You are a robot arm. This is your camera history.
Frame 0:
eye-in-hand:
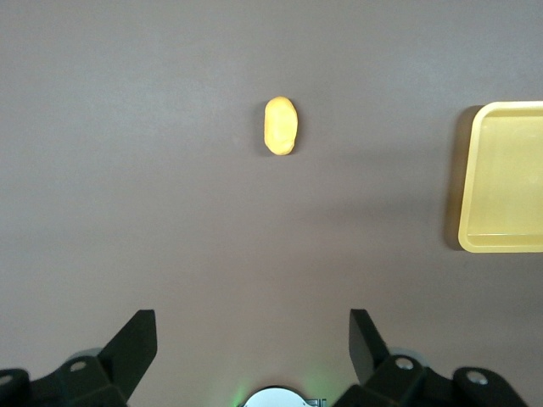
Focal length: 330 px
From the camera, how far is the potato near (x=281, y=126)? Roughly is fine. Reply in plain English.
Somewhere near 20 inches.
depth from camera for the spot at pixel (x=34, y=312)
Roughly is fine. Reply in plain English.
Maybe 27 inches.
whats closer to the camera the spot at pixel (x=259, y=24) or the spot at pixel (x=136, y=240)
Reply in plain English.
The spot at pixel (x=259, y=24), I think.
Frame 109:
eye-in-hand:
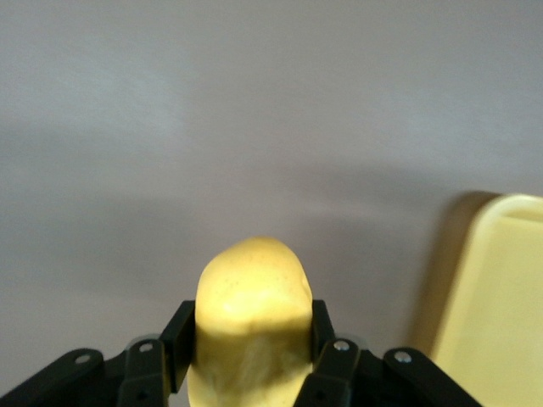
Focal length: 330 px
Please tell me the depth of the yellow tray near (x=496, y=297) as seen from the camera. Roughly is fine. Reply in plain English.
Estimated at 12 inches.
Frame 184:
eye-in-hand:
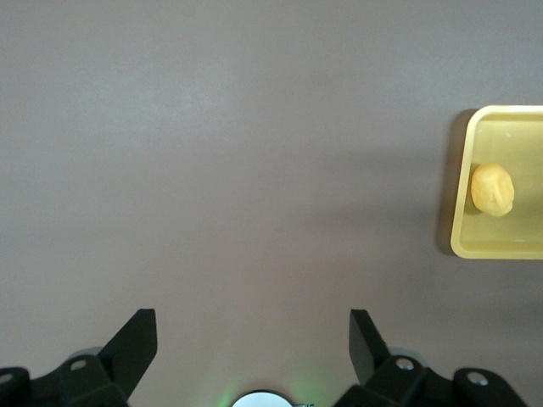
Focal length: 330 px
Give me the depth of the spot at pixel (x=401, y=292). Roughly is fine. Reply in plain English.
24 inches.
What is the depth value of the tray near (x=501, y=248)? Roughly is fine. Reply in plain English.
Depth: 23 inches.
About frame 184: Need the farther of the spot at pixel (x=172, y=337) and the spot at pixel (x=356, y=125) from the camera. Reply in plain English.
It's the spot at pixel (x=172, y=337).
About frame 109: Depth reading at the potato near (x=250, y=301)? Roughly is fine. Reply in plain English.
About 5 inches.
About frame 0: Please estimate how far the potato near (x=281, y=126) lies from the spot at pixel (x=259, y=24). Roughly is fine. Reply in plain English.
Somewhere around 7 inches.
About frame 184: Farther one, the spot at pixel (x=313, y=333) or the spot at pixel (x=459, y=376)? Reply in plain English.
The spot at pixel (x=313, y=333) is further.
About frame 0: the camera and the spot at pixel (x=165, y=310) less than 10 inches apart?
no
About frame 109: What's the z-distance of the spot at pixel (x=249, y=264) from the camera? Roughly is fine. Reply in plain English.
Maybe 5 inches.
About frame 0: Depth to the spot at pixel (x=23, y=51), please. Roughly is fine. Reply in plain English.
That's 22 inches.
